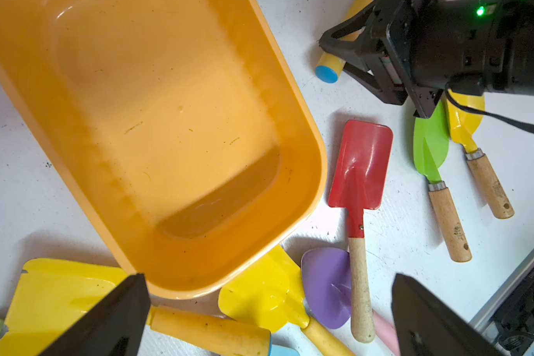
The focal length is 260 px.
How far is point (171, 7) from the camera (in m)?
0.23
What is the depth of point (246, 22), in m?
0.21
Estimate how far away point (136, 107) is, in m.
0.23
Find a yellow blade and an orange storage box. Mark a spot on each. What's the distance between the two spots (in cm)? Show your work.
Yellow blade: pixel (262, 297), depth: about 25.6 cm
Orange storage box: pixel (122, 36), depth: about 22.2 cm
Offset in the image plane: about 25.6 cm
Depth offset = 25.6 - 22.2 = 3.4 cm
Distance = sqrt(offset in the image plane^2 + depth offset^2) = sqrt(25.6^2 + 3.4^2) = 25.8 cm
